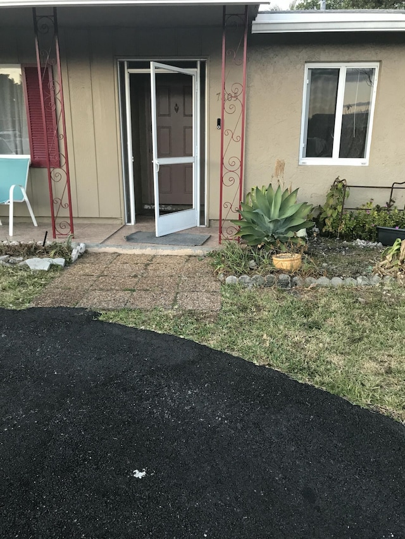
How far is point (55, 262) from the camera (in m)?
4.598
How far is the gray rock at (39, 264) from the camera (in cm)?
453.1
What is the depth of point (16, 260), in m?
4.652
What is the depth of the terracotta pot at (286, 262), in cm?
430.9
